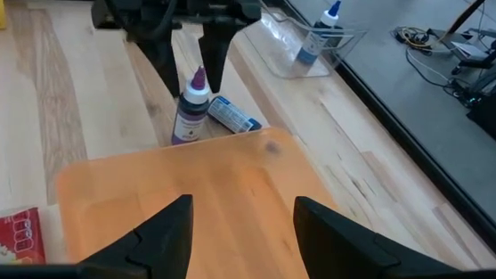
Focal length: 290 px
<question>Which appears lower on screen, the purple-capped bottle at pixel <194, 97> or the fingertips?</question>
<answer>the fingertips</answer>
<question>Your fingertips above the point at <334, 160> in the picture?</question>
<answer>no</answer>
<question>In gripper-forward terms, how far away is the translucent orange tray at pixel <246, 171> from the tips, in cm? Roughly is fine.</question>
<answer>26 cm</answer>
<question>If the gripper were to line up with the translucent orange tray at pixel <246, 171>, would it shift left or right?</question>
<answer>right</answer>
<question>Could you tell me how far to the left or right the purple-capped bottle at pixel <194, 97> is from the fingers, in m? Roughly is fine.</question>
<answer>0.04 m left</answer>
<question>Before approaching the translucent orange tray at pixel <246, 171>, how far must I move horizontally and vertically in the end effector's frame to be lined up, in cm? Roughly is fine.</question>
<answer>3 cm right, then 9 cm down</answer>
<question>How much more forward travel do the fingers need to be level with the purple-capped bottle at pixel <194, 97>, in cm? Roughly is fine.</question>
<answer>22 cm</answer>
